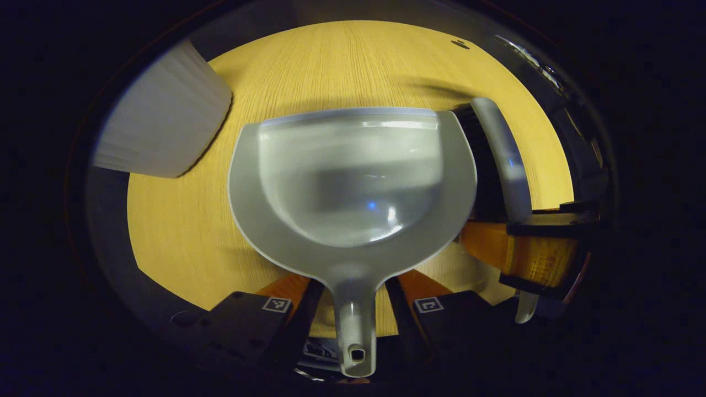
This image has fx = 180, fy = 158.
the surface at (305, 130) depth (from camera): 5.2 inches
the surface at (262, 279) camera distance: 5.5 inches
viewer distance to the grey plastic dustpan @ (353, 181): 5.5 inches
